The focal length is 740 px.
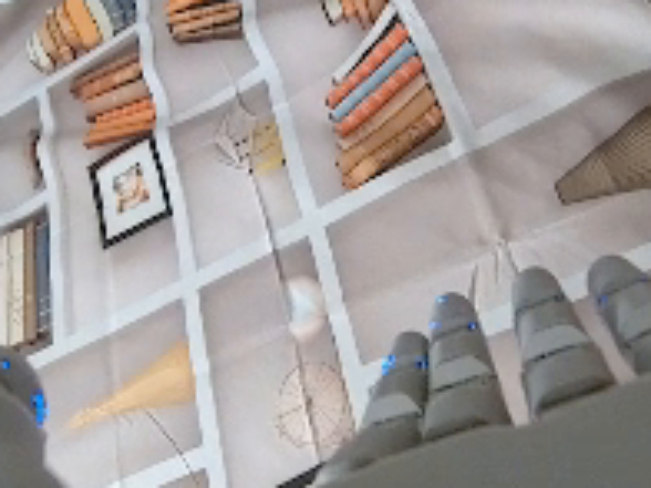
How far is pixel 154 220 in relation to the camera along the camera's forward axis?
77.7 cm

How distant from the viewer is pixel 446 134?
65.1 centimetres

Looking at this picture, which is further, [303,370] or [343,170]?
[343,170]

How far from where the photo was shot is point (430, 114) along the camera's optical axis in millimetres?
667

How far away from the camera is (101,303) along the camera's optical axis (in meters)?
0.765

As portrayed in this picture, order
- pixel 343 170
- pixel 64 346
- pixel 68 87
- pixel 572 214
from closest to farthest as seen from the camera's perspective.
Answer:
1. pixel 572 214
2. pixel 343 170
3. pixel 64 346
4. pixel 68 87

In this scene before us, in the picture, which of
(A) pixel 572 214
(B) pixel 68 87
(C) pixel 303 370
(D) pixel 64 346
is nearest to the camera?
(A) pixel 572 214

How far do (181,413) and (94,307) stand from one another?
0.551 ft

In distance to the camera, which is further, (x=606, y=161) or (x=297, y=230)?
(x=297, y=230)

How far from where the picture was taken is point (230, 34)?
2.718ft

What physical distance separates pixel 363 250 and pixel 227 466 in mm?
204

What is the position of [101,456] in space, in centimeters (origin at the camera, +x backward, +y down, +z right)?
(-68.8, 18.1, -20.7)

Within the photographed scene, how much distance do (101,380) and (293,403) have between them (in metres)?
0.219

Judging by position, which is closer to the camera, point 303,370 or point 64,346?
point 303,370

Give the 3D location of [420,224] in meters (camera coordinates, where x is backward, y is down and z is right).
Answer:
(-0.630, -0.016, 0.081)

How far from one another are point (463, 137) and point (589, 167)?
11.2 cm

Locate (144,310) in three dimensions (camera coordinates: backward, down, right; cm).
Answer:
(-73.5, 6.0, -17.8)

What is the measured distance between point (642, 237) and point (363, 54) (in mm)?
318

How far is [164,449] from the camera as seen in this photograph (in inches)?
25.94

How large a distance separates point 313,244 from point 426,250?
0.110 m

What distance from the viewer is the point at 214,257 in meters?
0.719

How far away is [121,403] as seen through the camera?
0.701 metres

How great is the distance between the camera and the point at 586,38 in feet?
2.033
